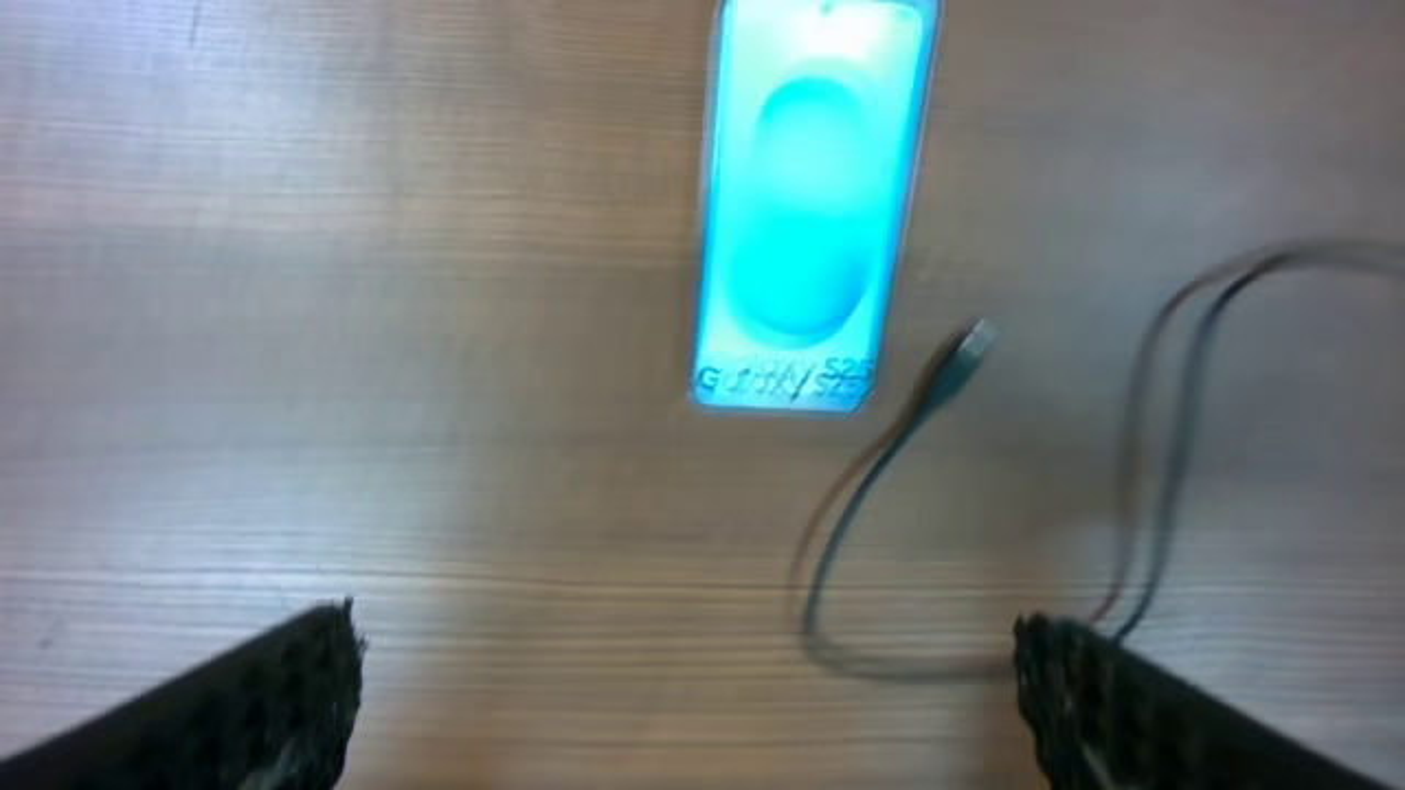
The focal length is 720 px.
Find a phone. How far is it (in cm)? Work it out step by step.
Location: (822, 62)
Edges: (705, 193), (904, 210)
Apparent span = sqrt((904 - 705)^2 + (210 - 193)^2) = 200 px
Actual span ≈ 7.1 cm
Depth = focal length * actual span / apparent span = 720 * 7.1 / 200 = 25.6 cm
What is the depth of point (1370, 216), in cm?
27.7
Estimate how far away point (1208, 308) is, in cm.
28.5
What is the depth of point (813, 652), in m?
0.33
